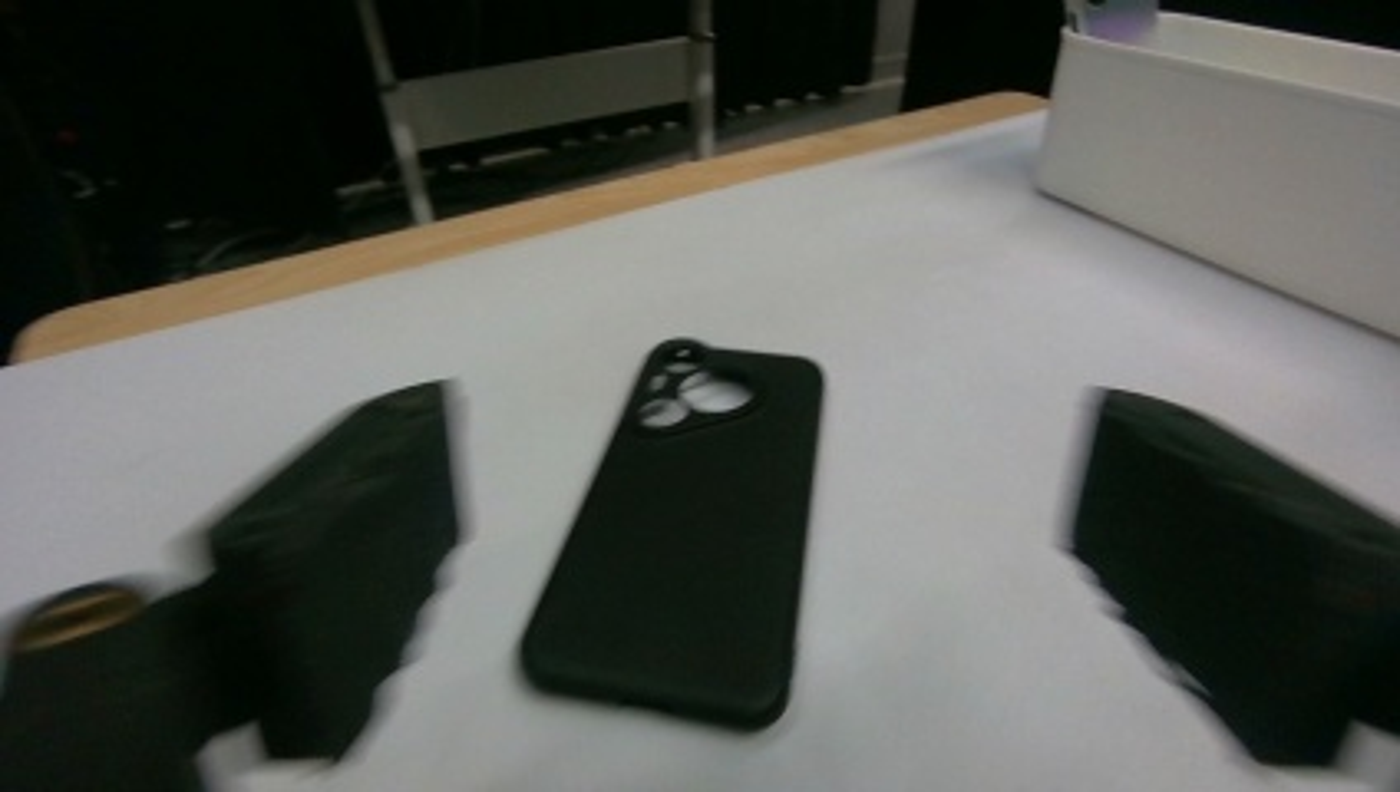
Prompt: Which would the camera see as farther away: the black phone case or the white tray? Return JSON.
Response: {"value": "white tray"}

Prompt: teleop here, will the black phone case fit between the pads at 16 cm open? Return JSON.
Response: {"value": true}

